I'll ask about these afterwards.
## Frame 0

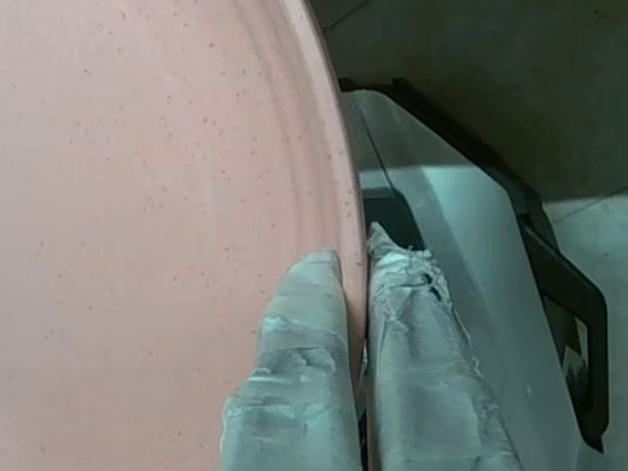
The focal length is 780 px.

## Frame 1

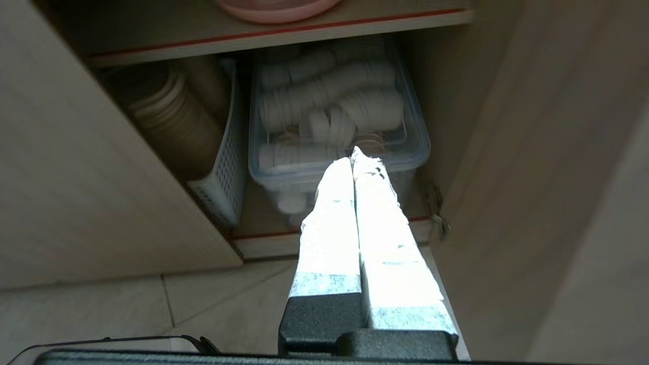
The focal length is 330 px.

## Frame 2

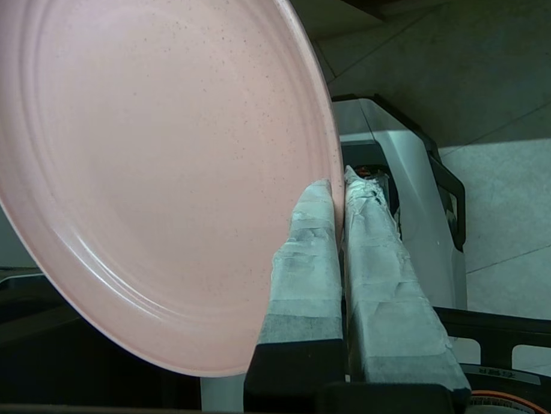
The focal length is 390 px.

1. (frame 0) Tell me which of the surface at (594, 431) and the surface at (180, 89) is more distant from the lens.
surface at (594, 431)
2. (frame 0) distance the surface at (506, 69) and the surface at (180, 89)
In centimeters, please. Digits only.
81
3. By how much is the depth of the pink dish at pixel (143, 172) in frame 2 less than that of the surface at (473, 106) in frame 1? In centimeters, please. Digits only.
20
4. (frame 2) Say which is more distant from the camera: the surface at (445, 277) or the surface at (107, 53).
surface at (445, 277)
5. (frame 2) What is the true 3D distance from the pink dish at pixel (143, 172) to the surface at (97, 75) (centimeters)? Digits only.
5
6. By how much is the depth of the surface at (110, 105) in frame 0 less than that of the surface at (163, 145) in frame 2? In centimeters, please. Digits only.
3
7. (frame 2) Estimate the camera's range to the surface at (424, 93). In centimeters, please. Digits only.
98
